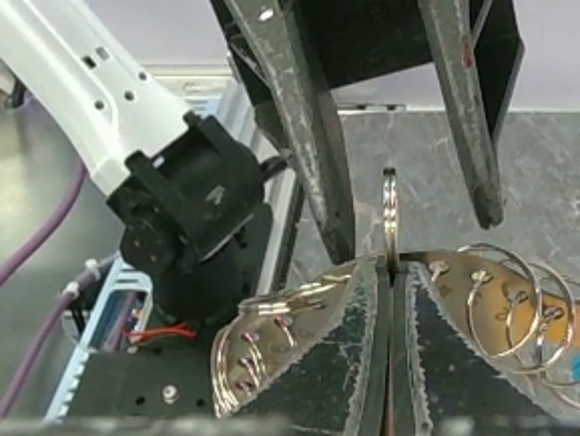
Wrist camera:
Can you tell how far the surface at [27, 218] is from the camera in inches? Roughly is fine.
27 in

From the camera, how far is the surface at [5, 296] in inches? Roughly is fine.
25 in

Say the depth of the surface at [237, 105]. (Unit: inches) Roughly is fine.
30 in

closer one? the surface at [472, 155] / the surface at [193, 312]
the surface at [472, 155]

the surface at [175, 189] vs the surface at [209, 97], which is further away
the surface at [209, 97]

